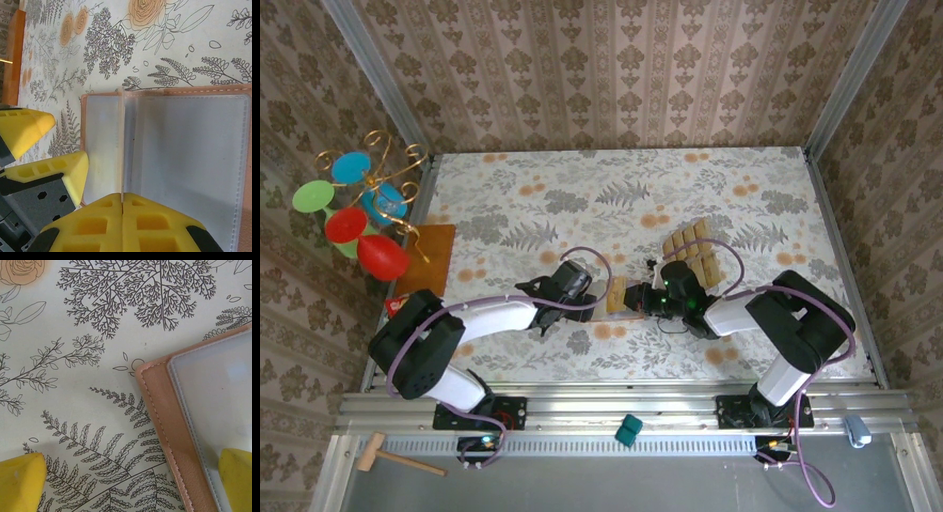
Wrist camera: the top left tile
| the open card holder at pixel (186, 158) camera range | 0.10 m |
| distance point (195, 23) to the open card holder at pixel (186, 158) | 0.07 m |
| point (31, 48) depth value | 0.39 m |
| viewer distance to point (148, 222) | 0.07 m |
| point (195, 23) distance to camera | 0.11 m |
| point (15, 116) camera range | 0.20 m |
